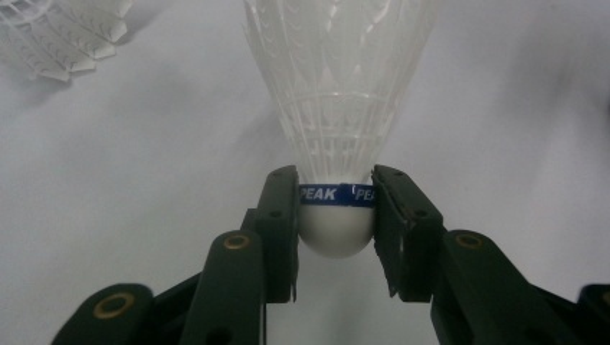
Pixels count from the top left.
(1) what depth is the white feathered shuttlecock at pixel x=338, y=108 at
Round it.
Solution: 3 inches
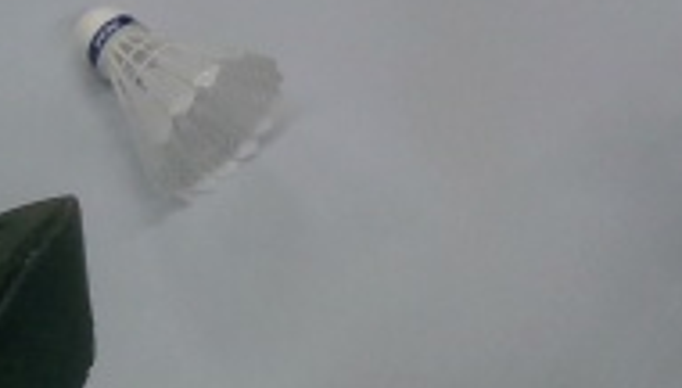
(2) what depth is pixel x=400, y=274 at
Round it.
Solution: 13 inches
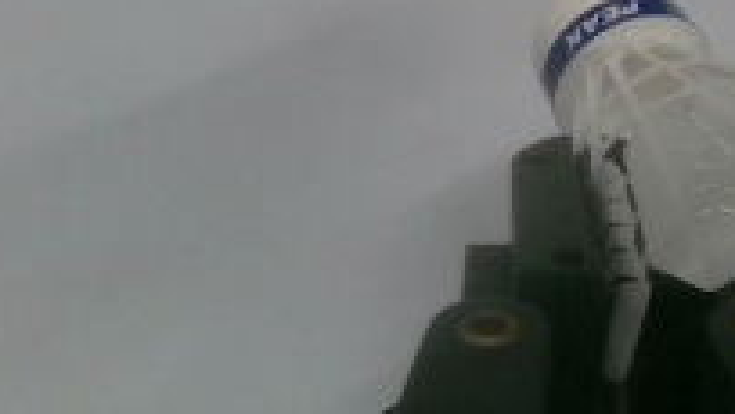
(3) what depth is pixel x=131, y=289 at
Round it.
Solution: 6 inches
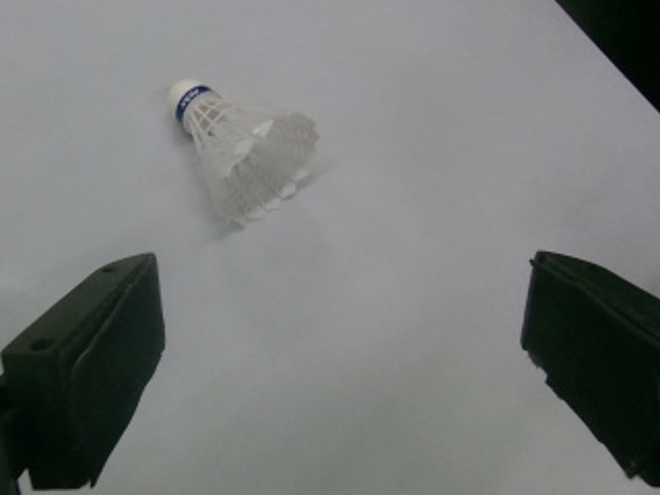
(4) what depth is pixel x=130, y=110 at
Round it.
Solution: 9 inches
